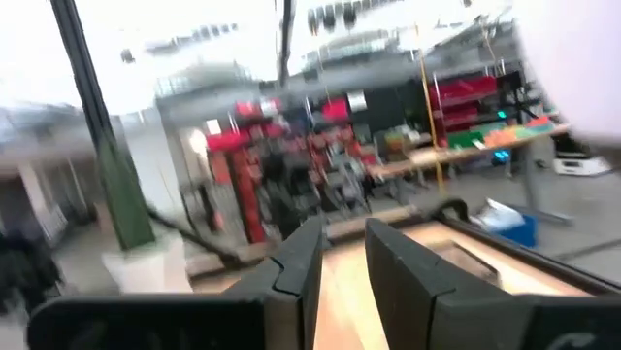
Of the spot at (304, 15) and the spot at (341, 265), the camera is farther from the spot at (304, 15).
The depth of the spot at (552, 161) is 3.8 m.
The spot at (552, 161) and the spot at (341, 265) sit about 4.3 m from each other.
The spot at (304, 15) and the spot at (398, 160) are 2.9 m apart.
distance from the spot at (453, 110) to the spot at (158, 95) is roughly 4.1 m
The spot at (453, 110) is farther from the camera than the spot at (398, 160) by 1.8 m.
